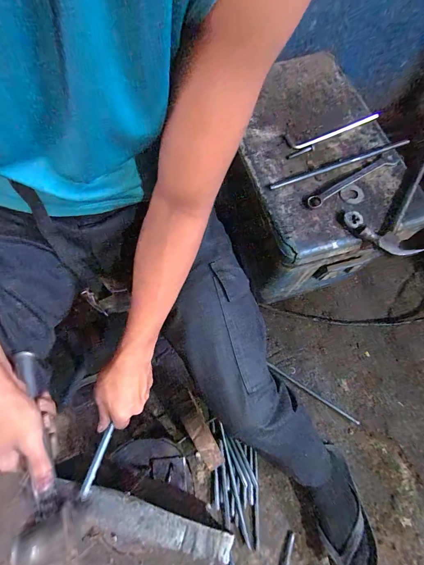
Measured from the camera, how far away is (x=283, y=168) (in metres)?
0.597

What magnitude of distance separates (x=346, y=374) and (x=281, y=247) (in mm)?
516

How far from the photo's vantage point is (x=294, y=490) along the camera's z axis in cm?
72.7

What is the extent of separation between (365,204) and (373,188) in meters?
0.049

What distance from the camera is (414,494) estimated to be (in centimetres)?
74.9

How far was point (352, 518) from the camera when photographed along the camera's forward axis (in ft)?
2.128

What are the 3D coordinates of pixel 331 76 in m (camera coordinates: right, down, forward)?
(0.280, -0.483, 0.677)

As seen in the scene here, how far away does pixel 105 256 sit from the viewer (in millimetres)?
446

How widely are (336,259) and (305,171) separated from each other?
0.193 meters

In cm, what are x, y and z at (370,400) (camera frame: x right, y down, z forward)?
(44.5, 33.1, 80.9)

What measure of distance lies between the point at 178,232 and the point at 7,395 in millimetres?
279

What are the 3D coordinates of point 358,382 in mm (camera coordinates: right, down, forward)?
(420, 287, 828)

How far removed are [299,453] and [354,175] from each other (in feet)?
1.935

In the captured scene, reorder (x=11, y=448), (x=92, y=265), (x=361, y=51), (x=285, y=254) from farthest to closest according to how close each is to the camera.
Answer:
(x=361, y=51) → (x=285, y=254) → (x=92, y=265) → (x=11, y=448)

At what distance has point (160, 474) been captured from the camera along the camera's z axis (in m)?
0.563

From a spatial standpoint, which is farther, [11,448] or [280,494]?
[280,494]

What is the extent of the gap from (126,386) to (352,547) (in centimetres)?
64.3

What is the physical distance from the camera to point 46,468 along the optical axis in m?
0.333

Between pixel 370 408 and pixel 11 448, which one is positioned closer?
pixel 11 448

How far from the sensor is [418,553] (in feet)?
2.329

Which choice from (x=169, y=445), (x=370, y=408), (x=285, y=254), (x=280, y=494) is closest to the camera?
(x=285, y=254)

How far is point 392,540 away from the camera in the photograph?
0.717 m

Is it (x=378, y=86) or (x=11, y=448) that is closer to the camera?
(x=11, y=448)
